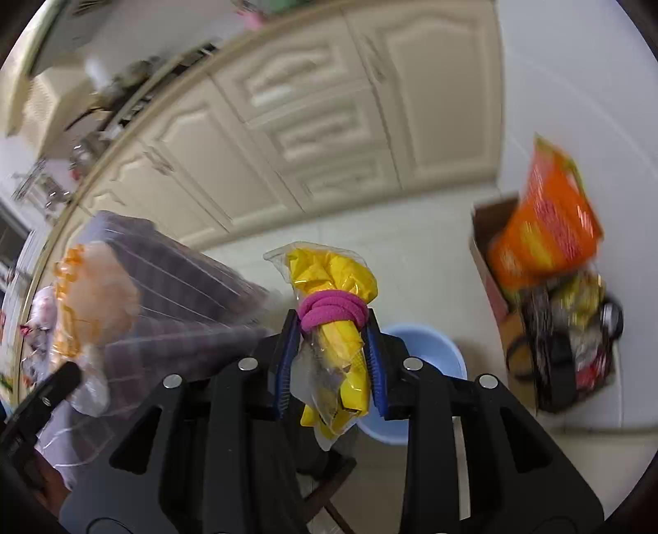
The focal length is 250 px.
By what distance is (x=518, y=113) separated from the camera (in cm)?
49.5

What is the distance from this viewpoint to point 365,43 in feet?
1.55

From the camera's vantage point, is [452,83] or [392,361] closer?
[392,361]

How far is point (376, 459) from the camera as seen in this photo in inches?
21.46

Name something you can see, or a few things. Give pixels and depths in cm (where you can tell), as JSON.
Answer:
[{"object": "light blue bin", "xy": [428, 349], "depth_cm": 52.8}, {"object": "cardboard box", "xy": [490, 263]}, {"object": "orange bag", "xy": [547, 230], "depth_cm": 42.7}, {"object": "pale tiled floor", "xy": [420, 242], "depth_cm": 87.4}]

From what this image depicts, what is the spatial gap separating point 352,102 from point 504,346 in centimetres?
82.0

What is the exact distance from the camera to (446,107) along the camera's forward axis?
610 millimetres

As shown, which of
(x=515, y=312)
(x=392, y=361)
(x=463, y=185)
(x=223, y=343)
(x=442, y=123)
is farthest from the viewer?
(x=463, y=185)

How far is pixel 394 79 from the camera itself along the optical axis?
0.56 m

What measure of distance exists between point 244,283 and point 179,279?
132 mm

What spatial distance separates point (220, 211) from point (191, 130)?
1.382ft

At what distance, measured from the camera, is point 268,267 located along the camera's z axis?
1.06 metres

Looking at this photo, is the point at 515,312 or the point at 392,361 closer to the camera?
the point at 392,361

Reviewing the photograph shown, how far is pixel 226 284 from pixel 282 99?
54.3 centimetres

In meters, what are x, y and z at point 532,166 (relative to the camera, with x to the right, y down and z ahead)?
(0.490, -0.215, 0.445)

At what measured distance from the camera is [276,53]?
496 millimetres

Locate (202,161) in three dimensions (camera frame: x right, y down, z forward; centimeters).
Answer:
(-46.3, -33.6, 79.4)

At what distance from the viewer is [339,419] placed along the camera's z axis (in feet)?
0.27
